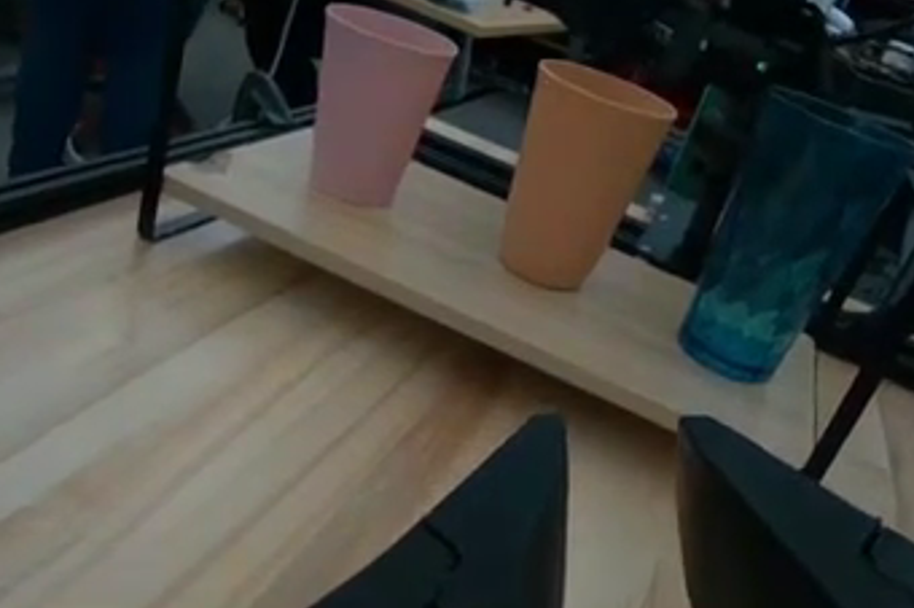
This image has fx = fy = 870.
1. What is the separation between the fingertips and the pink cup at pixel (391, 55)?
~44.1 centimetres
